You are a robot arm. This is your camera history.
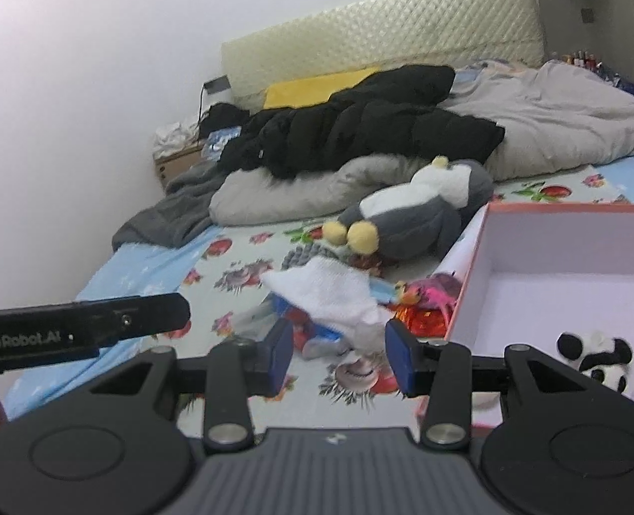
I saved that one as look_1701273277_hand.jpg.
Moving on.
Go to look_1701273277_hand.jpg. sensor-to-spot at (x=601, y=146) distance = 65.2cm
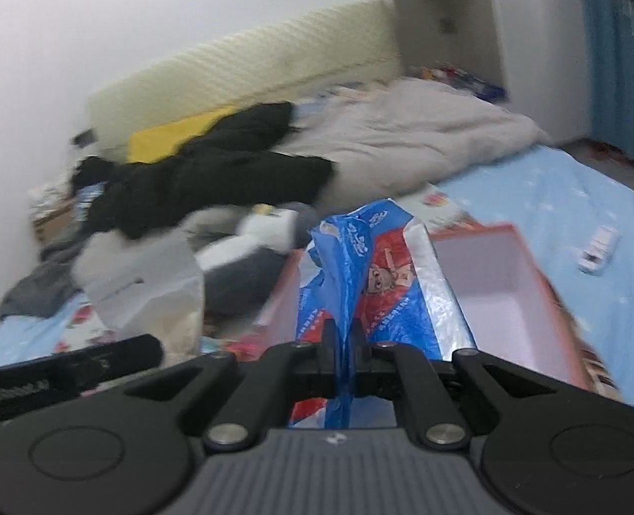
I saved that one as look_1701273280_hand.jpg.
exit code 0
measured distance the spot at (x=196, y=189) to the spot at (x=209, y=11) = 153.2cm
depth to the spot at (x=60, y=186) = 172.0cm
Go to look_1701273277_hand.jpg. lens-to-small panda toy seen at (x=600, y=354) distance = 28.7cm
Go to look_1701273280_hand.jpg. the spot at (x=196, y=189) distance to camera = 80.8cm
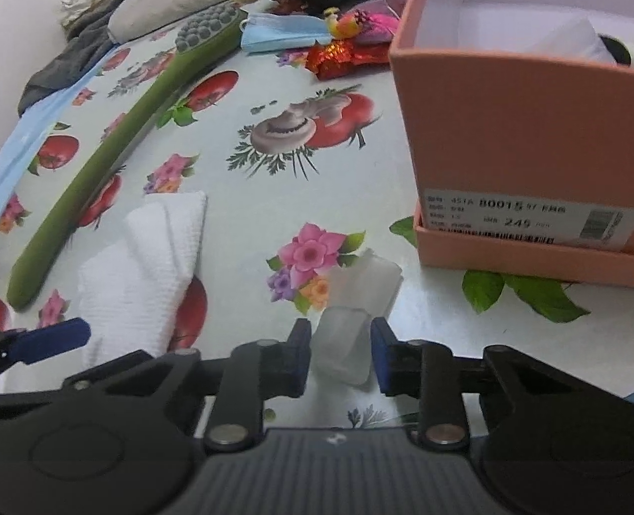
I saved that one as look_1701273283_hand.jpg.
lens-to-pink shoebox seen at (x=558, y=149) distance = 9.7cm
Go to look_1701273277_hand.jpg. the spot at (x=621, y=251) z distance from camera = 39.3cm
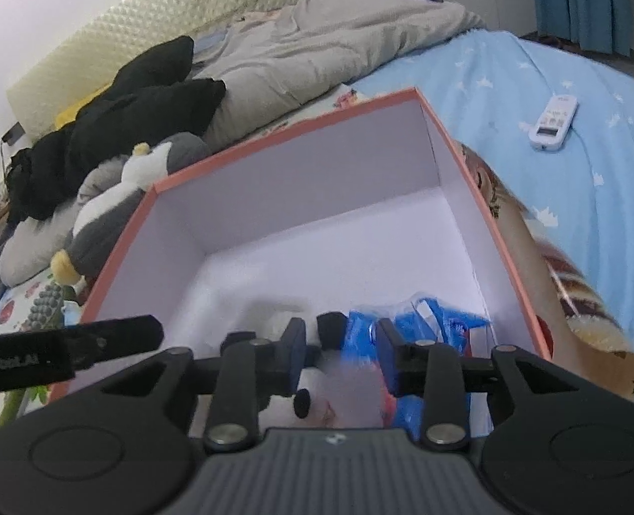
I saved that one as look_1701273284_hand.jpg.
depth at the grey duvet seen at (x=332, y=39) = 72.0cm
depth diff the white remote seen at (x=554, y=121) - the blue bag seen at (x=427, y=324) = 15.7cm
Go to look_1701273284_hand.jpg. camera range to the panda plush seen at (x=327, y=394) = 22.5cm
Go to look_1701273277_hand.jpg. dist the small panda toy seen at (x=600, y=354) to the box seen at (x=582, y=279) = 19.6cm
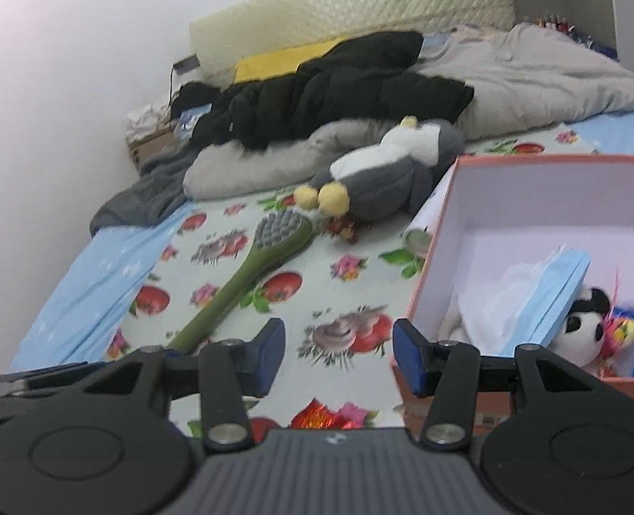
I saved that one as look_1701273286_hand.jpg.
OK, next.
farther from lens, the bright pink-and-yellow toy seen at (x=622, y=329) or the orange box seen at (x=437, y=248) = the orange box
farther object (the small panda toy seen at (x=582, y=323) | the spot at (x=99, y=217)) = the spot at (x=99, y=217)
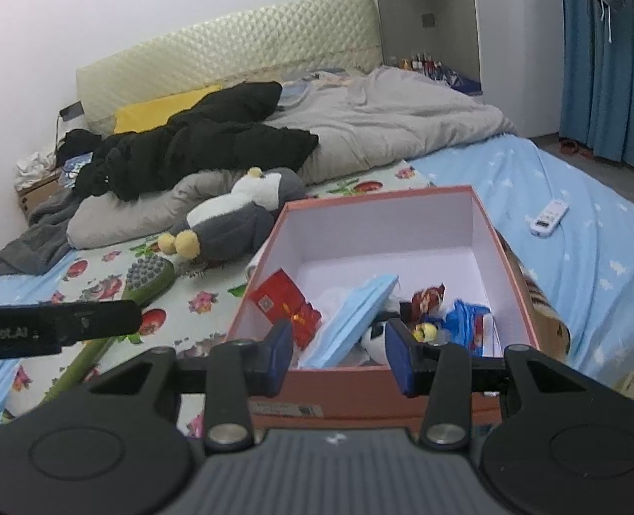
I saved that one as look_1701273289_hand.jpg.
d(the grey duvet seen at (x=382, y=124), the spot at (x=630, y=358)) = 85.2cm
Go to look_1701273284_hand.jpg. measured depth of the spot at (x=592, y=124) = 34.5cm
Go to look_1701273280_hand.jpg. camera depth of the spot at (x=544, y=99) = 169.6cm
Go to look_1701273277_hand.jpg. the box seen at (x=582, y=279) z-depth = 44.1cm
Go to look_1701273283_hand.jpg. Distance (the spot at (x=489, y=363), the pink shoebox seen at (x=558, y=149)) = 7.1cm
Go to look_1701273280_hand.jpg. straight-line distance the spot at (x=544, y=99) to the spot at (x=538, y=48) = 30.6cm
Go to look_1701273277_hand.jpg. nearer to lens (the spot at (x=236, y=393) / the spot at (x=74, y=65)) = the spot at (x=236, y=393)
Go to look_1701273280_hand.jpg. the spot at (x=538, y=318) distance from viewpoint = 35.8cm
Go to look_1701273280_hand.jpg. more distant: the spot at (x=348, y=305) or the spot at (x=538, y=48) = the spot at (x=538, y=48)
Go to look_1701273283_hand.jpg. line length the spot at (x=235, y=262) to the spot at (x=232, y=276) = 1.0cm
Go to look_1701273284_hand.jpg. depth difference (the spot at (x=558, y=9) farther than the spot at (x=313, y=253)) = 105.2cm
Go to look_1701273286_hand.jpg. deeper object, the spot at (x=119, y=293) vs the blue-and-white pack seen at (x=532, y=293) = the spot at (x=119, y=293)
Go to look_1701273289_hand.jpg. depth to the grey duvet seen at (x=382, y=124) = 99.3cm
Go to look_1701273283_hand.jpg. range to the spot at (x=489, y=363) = 9.0cm
